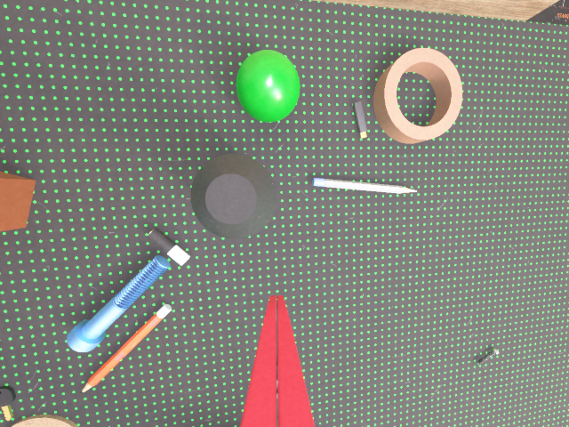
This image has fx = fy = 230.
<question>Where along the depth axis is the ball at pixel <268, 85>, counting from the camera?</question>
<answer>21.1cm</answer>
<question>How far away from the viewer does the plug at pixel <360, 119> sit?</question>
<answer>28.8cm</answer>
<question>Who is nearer to the camera, the bolt at pixel <115, 308> or the spot at <395, 304>?</question>
<answer>The bolt at pixel <115, 308></answer>
<question>Which of the pencil at pixel <360, 186> and the bottle at pixel <234, 196> is at the greater distance from the camera?</question>
<answer>The pencil</answer>
<question>Camera-to-spot at <429, 383> range?</question>
<answer>35.3cm</answer>
<question>hey which is further back, the spot at <510, 391> or the spot at <233, 350></question>
<answer>The spot at <510, 391></answer>
<question>The battery at pixel <168, 246>: more than 20cm from the lens or not? (yes/no)</question>
<answer>Yes</answer>
<question>Give the depth of the spot at <83, 44> relative to the camera.</question>
<answer>23.9cm</answer>
